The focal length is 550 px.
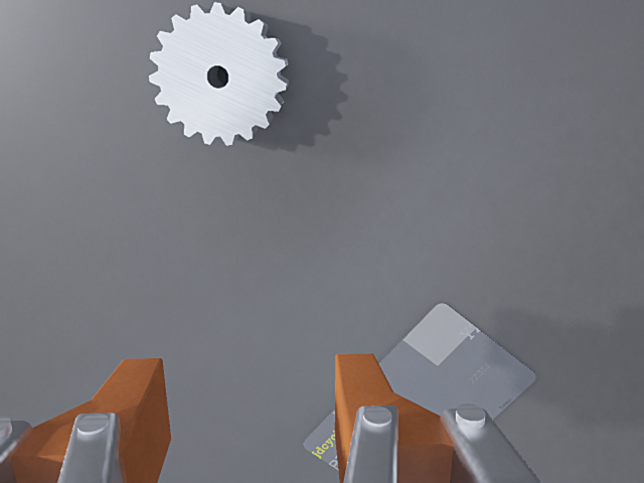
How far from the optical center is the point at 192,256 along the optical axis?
0.203m

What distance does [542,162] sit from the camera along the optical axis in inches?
7.62

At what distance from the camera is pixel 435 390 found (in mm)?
223

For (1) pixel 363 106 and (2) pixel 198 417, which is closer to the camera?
(1) pixel 363 106

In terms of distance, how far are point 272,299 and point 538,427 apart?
125 mm

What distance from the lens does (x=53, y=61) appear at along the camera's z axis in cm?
18.0

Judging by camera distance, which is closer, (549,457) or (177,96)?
(177,96)

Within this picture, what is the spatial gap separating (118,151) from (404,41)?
10.3cm

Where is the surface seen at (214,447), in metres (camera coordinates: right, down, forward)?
(-0.045, 0.086, 0.232)

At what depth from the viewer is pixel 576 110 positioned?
0.188 m

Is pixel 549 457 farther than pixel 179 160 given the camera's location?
Yes

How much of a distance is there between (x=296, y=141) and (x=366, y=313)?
0.071 meters

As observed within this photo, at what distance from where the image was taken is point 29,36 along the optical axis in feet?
0.583

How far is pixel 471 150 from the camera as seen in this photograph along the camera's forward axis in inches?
7.55

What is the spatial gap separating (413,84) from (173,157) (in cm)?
8.5

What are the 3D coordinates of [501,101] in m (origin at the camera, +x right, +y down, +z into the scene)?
(0.061, -0.047, 0.186)

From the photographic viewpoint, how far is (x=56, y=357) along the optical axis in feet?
0.712
